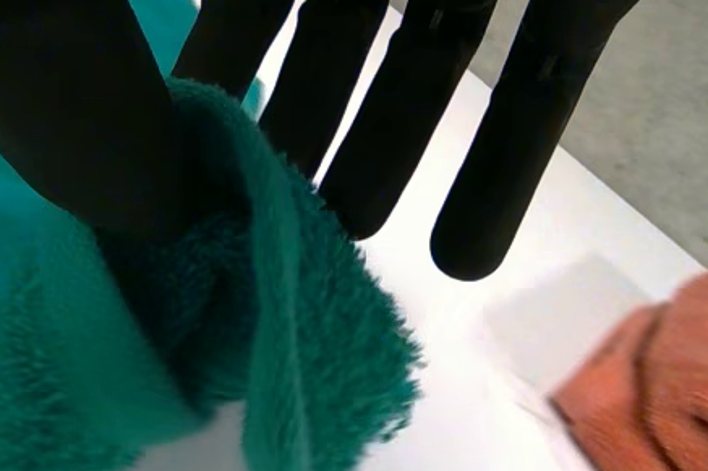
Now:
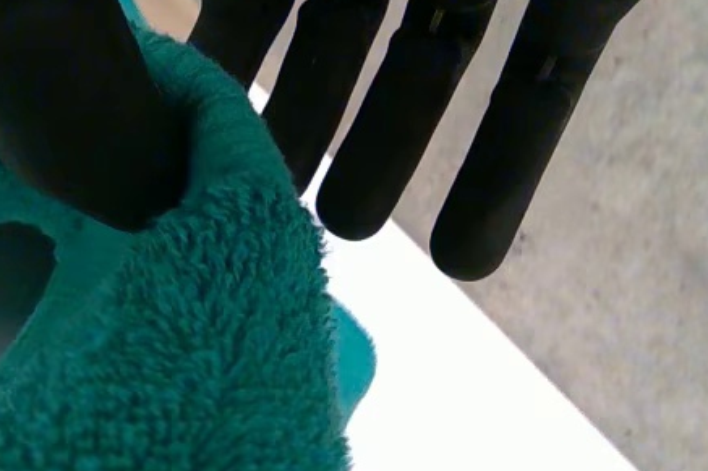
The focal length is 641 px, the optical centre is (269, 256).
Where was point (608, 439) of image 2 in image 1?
[598, 176]
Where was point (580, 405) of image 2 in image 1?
[570, 147]
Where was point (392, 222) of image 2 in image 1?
out of view
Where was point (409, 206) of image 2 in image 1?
out of view
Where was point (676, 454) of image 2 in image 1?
[665, 179]
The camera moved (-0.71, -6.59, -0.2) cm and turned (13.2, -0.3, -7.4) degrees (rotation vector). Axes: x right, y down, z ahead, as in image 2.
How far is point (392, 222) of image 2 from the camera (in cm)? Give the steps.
Match in image 1: out of view, so can't triangulate
Estimated depth ≈ 66.3 cm
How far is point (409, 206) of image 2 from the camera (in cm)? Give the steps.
Match in image 1: out of view, so can't triangulate
Estimated depth ≈ 65.4 cm
